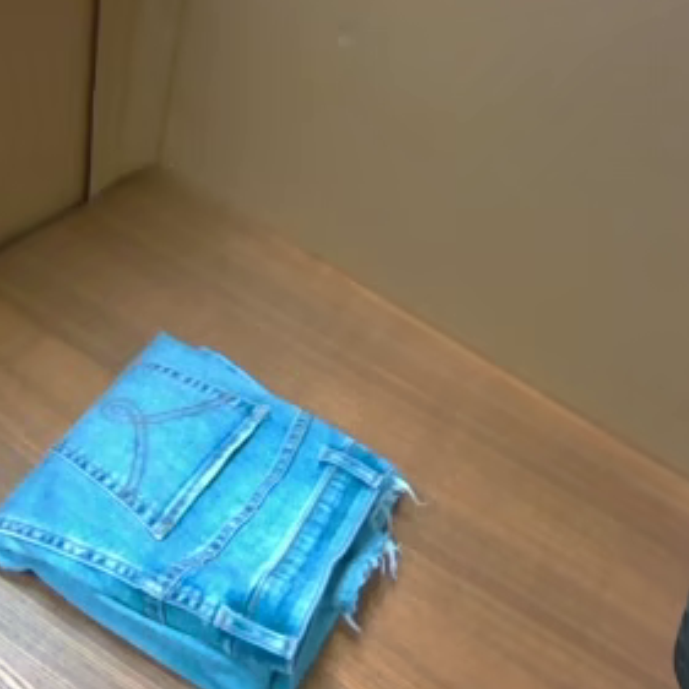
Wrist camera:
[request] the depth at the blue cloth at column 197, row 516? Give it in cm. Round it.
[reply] The distance between the lens and the blue cloth at column 197, row 516 is 55cm.
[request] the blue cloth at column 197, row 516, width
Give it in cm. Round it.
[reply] To fit around the blue cloth at column 197, row 516, the fingers should spread 24cm.
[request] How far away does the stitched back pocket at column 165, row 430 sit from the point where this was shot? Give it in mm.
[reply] Seen from the camera, the stitched back pocket at column 165, row 430 lies at a depth of 591mm.
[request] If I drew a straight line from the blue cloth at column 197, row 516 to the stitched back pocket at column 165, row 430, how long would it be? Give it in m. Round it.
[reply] Measured in 3D, the distance from the blue cloth at column 197, row 516 to the stitched back pocket at column 165, row 430 is 0.07m.
